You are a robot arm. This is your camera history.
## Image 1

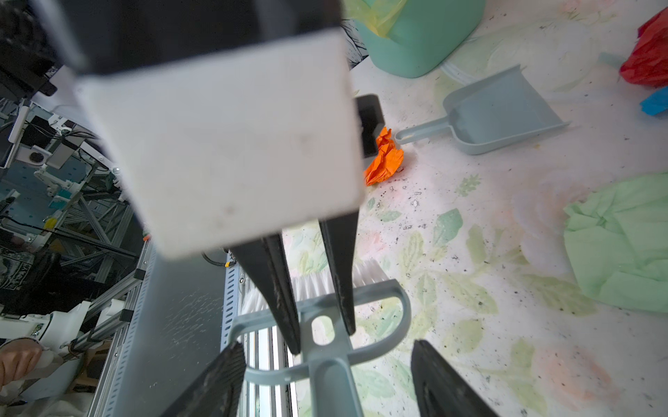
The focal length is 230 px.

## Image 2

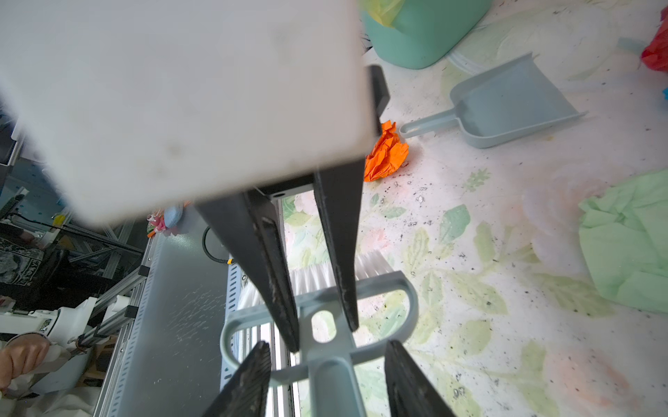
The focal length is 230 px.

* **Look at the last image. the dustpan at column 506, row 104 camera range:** 31.6 cm
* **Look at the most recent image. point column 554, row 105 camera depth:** 28.3 cm
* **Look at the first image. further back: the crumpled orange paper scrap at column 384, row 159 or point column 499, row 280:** the crumpled orange paper scrap at column 384, row 159
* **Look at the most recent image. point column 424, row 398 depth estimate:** 6.4 cm
